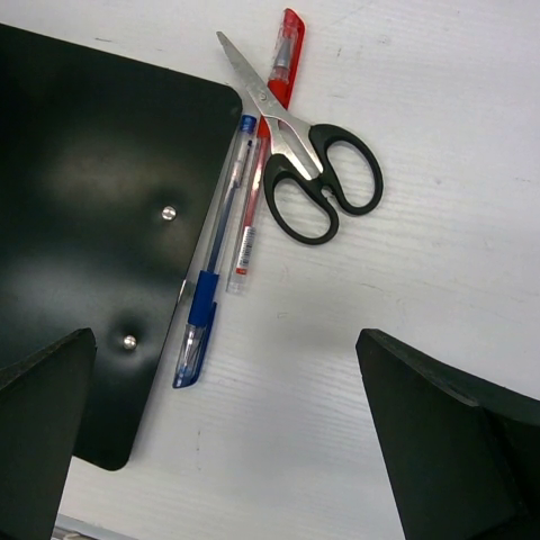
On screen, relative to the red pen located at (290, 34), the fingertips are lower.
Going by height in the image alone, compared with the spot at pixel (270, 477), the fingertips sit higher.
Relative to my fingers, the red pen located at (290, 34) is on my right.
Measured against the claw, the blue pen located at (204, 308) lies left.
